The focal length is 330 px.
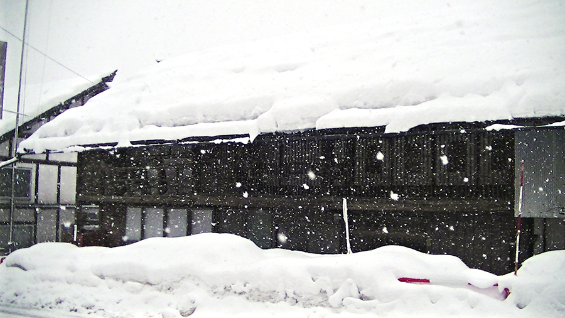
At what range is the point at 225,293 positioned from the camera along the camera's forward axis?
5.16 meters

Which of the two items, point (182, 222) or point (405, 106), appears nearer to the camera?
point (405, 106)

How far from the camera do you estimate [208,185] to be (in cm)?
878

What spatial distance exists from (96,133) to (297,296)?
7916mm

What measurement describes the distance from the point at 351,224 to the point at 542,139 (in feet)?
13.4

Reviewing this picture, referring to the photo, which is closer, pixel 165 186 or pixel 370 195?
pixel 370 195

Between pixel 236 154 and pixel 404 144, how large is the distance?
4086mm

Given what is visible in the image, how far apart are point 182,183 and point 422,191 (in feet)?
20.1

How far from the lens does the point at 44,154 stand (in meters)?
12.8

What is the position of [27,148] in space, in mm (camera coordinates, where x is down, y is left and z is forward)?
(-337, 8307, 10656)

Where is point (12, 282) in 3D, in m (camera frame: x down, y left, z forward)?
(2.33, 5.11, 6.19)

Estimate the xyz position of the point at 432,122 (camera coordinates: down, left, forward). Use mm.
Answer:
(-723, -2960, 6445)

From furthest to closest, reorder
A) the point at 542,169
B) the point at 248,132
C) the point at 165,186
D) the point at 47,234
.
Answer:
the point at 47,234 → the point at 165,186 → the point at 248,132 → the point at 542,169

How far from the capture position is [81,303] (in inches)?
210

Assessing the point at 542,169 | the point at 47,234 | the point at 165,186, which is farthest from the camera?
the point at 47,234

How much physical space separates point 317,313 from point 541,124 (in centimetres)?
520

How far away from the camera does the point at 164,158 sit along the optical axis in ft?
30.8

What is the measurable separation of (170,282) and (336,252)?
3846 mm

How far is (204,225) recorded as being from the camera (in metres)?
8.88

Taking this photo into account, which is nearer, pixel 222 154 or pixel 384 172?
pixel 384 172

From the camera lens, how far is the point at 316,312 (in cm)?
463

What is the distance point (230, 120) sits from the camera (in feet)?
27.8

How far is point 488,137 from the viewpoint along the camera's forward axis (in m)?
6.55
